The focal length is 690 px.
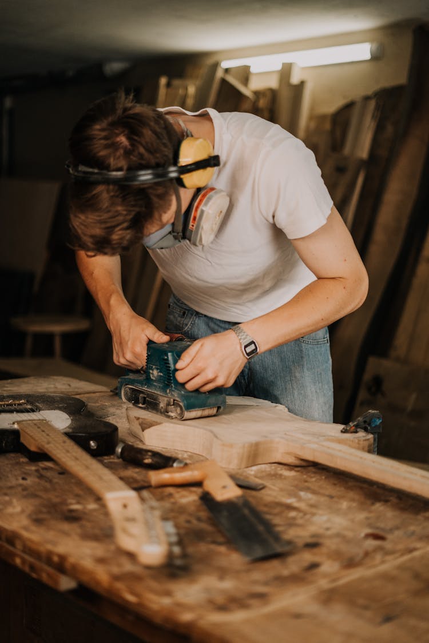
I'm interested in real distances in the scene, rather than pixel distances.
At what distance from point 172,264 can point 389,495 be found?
997 mm

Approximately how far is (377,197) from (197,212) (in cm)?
288

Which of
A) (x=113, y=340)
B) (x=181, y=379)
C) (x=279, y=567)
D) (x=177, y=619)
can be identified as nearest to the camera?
(x=177, y=619)

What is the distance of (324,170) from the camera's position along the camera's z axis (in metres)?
4.34

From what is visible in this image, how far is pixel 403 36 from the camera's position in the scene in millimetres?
4199

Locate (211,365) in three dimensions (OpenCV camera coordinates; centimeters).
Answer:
(-1, 11, 173)

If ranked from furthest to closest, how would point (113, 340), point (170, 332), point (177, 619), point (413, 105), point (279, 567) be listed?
point (413, 105) → point (170, 332) → point (113, 340) → point (279, 567) → point (177, 619)

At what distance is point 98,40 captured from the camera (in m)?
5.10

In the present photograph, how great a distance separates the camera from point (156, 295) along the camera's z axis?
5098 millimetres

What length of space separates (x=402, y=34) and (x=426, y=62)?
0.30 meters

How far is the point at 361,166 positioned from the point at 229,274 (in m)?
2.53

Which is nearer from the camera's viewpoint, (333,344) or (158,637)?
(158,637)

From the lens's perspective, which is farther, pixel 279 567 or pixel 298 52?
pixel 298 52

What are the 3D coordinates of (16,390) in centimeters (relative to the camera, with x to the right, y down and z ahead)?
(-62, 21, 215)

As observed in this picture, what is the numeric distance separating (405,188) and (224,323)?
229 centimetres

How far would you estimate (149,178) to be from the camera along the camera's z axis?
152 cm

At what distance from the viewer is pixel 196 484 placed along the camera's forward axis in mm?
1447

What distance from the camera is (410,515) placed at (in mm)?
1359

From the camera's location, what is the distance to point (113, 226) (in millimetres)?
1551

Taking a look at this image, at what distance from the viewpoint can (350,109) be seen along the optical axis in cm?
446

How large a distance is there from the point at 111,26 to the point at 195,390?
3637 mm

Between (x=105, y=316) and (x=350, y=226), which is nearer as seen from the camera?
(x=105, y=316)

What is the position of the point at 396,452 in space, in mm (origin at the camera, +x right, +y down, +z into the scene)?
(1018, 735, 3840)
